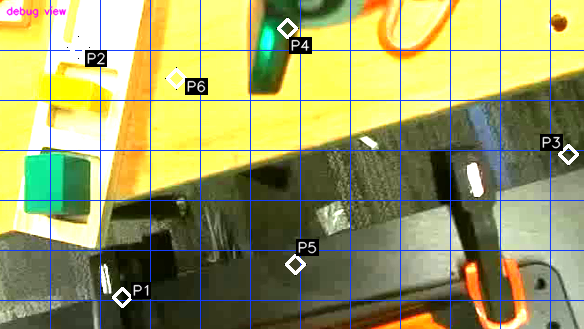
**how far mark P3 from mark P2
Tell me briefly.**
Approximately 96.5 centimetres.

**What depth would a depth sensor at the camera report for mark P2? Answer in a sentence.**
Mark P2 sits about 37.9 centimetres away.

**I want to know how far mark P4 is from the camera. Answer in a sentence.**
It's about 12.7 centimetres away.

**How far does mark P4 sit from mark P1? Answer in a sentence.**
The distance is about 34.9 centimetres.

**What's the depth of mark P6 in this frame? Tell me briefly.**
38.2 centimetres from the camera.

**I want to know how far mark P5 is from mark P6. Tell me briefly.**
About 14.6 centimetres.

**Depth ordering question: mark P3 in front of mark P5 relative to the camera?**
no

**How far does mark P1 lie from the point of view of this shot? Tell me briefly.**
Approximately 43.8 centimetres.

